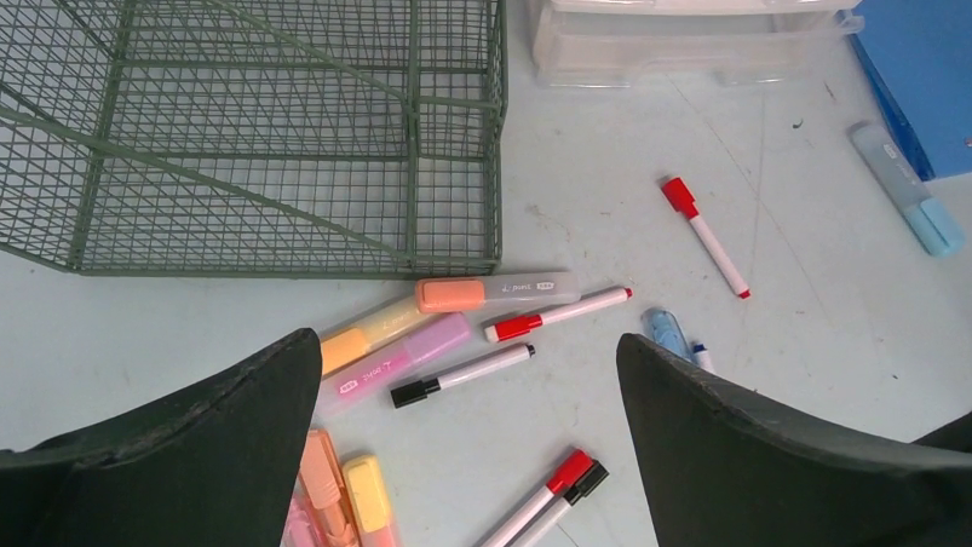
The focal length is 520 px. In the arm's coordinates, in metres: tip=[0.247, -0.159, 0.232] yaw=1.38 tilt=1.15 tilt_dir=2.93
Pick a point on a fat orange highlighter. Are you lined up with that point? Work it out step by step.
Fat orange highlighter: pixel (530, 289)
Spot straight below the gripper: (454, 392)
Offset right in the picture ≈ 0.053 m
Offset up in the picture ≈ 0.070 m
Picture right, in the arm's axes = (cos(yaw), sin(yaw)) = (cos(1.38), sin(1.38)) = (0.190, 0.982)
Picture up, in the arm's axes = (-sin(yaw), cos(yaw)) = (-0.982, 0.190)
Move = offset right · picture right + offset up · picture up = 0.053 · (0.190, 0.982) + 0.070 · (-0.982, 0.190) = (-0.059, 0.065) m
New position = tip + move = (0.247, -0.159) + (-0.059, 0.065) = (0.188, -0.094) m
Distance to move = √((-0.059)² + 0.065²) = 0.088 m
Lined up (within 0.02 m)? 0.088 ≥ 0.02, so no
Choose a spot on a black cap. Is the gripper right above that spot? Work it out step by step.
Black cap: pixel (413, 392)
Spot straight below the gripper: (454, 392)
Offset right in the picture ≈ -0.028 m
Offset up in the picture ≈ -0.001 m
Picture right, in the arm's axes = (cos(yaw), sin(yaw)) = (cos(1.38), sin(1.38)) = (0.190, 0.982)
Picture up, in the arm's axes = (-sin(yaw), cos(yaw)) = (-0.982, 0.190)
Move = offset right · picture right + offset up · picture up = -0.028 · (0.190, 0.982) + (-0.001) · (-0.982, 0.190) = (-0.004, -0.028) m
New position = tip + move = (0.247, -0.159) + (-0.004, -0.028) = (0.243, -0.187) m
Distance to move = √((-0.004)² + (-0.028)²) = 0.028 m
Lined up (within 0.02 m)? 0.028 ≥ 0.02, so no
